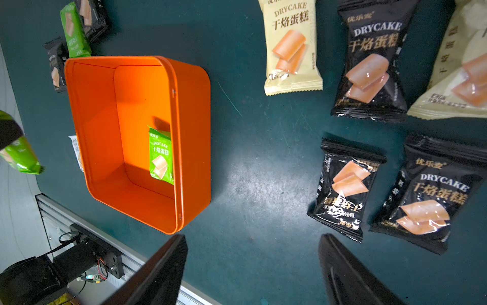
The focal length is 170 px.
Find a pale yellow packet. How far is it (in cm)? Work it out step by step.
Location: (290, 17)
Edges: (266, 47), (316, 44)
Size in the image = sqrt((316 - 266)^2 + (47 - 44)^2) = 50 px
True size: about 4.3 cm
Distance from the camera = focal length * true size / size in the image = 170 * 4.3 / 50 = 14.6 cm
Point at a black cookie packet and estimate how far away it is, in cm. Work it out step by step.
Location: (350, 165)
Edges: (331, 226), (355, 148)
Size in the image = sqrt((355 - 331)^2 + (226 - 148)^2) = 82 px
True size: about 7.7 cm
Distance from the camera = focal length * true size / size in the image = 170 * 7.7 / 82 = 16.0 cm
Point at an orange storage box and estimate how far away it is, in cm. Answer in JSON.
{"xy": [129, 93], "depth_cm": 26.9}
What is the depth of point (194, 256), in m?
0.292
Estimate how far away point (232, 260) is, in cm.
25.8
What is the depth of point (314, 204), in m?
0.188
